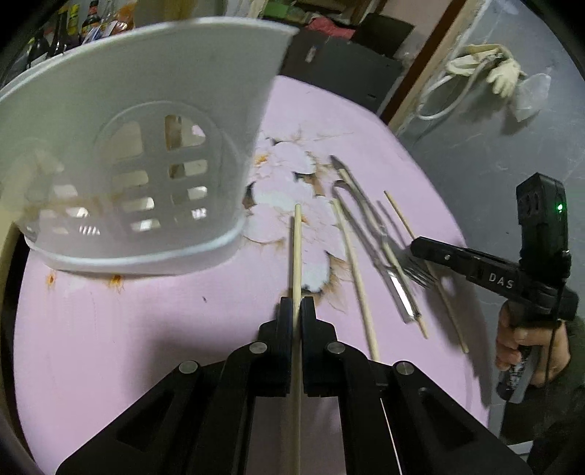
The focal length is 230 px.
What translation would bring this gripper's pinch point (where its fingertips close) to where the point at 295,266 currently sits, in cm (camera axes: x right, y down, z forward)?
(0.1, -2.1, 2.3)

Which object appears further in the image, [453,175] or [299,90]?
[453,175]

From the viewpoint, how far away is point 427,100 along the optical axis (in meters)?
0.68

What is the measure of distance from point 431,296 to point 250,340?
0.18m

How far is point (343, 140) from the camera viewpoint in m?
0.29

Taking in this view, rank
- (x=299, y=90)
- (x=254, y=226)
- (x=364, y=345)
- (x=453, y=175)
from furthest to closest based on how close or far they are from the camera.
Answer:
(x=453, y=175) → (x=299, y=90) → (x=254, y=226) → (x=364, y=345)

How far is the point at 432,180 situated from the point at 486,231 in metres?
0.34

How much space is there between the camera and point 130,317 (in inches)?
4.20

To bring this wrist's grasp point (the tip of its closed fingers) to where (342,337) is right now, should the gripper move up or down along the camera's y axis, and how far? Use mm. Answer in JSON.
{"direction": "down", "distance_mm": 29}

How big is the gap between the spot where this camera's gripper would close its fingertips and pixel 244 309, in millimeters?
32

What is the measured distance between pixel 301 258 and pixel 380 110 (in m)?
1.33

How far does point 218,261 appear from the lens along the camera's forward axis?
141 mm

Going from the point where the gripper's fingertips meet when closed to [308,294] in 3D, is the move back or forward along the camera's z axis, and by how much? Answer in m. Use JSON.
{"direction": "forward", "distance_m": 0.023}

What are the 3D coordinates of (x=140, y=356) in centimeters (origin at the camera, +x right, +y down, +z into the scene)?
(-9.1, 6.5, 9.8)

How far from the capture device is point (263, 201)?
183 mm

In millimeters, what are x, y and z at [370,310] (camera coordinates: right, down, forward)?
(60, 50, 163)

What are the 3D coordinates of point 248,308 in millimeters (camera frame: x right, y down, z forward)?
(-29, 39, 136)

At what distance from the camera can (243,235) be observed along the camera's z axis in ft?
0.53

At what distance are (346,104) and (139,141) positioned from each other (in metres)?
0.44

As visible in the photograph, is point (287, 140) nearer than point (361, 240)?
No

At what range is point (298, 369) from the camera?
11.0 centimetres

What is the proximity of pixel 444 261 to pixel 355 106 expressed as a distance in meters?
0.39

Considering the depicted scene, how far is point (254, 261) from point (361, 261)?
0.09m

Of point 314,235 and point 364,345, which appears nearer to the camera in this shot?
point 364,345

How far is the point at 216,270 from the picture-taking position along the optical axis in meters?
0.14

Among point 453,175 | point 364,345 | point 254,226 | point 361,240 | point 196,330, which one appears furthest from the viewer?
point 453,175

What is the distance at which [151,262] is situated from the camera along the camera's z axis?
0.11m
